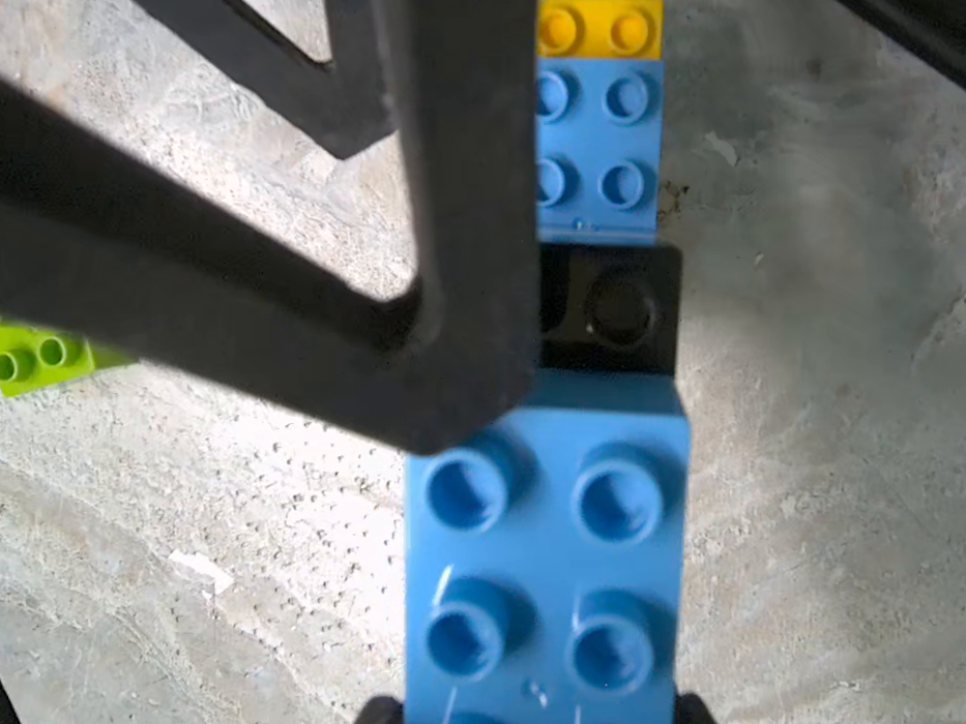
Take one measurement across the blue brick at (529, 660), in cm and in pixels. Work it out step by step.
Actual span ≈ 3.1 cm
Edges: (407, 654), (672, 669)
Span in pixels = √((672 − 407)² + (669 − 654)²) = 265 px
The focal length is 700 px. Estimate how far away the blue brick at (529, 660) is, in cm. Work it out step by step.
Depth = focal length × actual span ÷ span in pixels = 700 × 3.1 ÷ 265 = 8.2 cm
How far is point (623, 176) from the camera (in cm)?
13.0
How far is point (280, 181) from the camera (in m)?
0.215
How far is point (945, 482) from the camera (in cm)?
20.7
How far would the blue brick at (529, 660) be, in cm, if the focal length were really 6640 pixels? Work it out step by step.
Depth = focal length × actual span ÷ span in pixels = 6640 × 3.1 ÷ 265 = 77.7 cm
